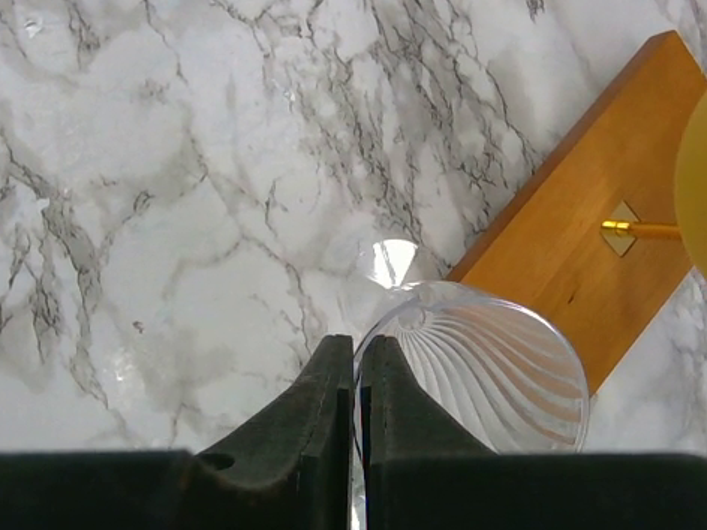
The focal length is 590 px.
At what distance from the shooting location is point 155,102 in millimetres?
334

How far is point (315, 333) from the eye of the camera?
346 mm

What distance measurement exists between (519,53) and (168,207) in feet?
0.762

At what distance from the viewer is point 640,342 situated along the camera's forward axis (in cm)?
37.7

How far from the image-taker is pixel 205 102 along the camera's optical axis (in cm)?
33.7

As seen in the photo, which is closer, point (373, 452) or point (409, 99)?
point (373, 452)

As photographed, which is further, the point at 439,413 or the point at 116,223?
the point at 116,223

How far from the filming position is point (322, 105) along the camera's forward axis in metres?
0.347

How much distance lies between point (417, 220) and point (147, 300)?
16.1 centimetres

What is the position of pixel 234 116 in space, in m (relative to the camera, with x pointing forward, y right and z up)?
(0.340, -0.067, 0.085)

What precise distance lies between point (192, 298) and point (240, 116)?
10.7 centimetres

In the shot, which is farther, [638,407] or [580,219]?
[638,407]

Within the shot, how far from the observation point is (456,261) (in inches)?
14.11

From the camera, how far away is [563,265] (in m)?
0.346

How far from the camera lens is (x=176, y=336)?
1.099 ft

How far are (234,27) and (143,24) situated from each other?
0.049m

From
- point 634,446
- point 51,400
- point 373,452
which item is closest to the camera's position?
point 373,452

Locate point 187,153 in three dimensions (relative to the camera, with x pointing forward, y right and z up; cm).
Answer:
(33.6, -9.3, 6.3)

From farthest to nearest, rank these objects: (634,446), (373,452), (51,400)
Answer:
(634,446) → (51,400) → (373,452)

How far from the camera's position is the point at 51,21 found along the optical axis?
0.326 meters

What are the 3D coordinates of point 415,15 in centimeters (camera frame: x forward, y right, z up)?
(35.5, 3.8, 15.1)

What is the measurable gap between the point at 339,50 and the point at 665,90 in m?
0.203

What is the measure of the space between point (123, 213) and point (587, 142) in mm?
273
